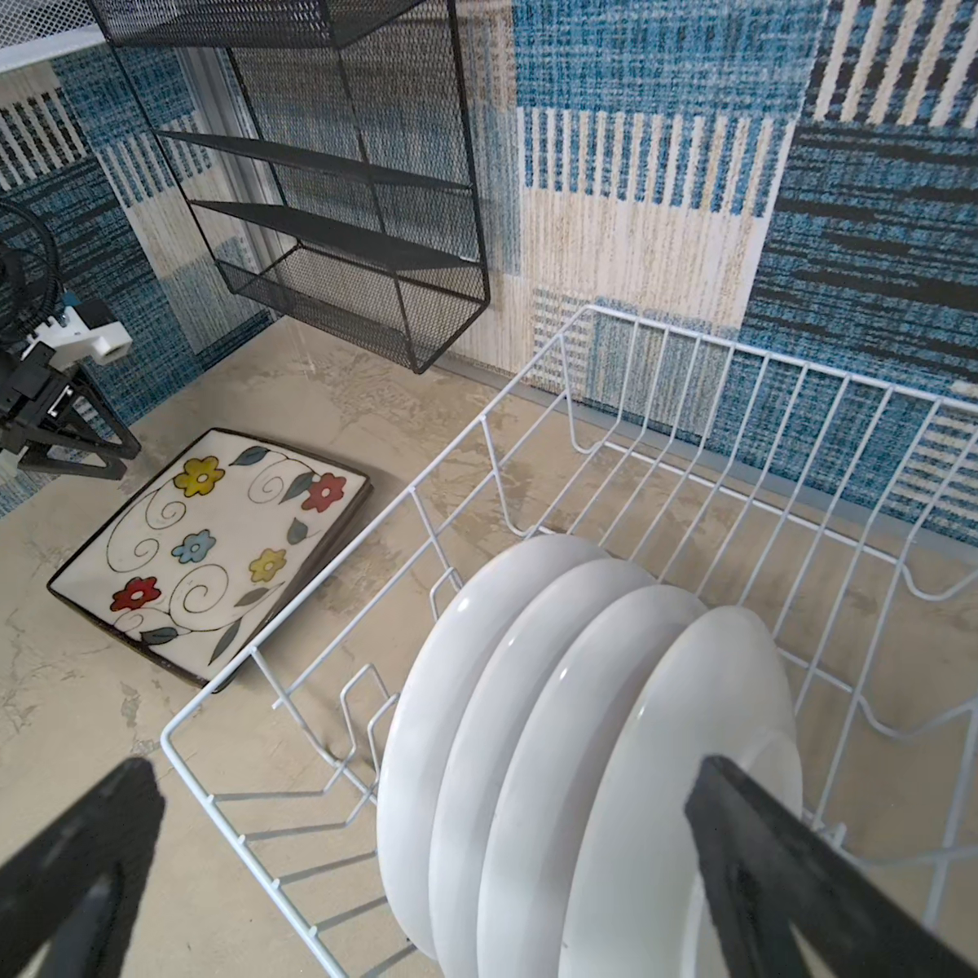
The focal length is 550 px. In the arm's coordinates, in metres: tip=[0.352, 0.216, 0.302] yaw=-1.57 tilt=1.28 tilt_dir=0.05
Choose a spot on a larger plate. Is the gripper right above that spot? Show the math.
Larger plate: at (513, 579)
Where the gripper would land: (481, 951)
Error right in the picture ≈ 0.026 m
Error up in the picture ≈ 0.111 m
Picture right, in the arm's axes = (cos(yaw), sin(yaw)) = (cos(-1.57), sin(-1.57)) = (0.001, -1.000)
Picture up, in the arm's axes = (-sin(yaw), cos(yaw)) = (1.000, 0.001)
Move = error right × picture right + error up × picture up = 0.026 × (0.001, -1.000) + 0.111 × (1.000, 0.001) = (0.111, -0.026) m
Goal = tip + move = (0.352, 0.216) + (0.111, -0.026) = (0.463, 0.190) m
Length of the move = √(0.111² + (-0.026)²) = 0.114 m
Lined up (within 0.02 m)? 0.114 ≥ 0.02, so no
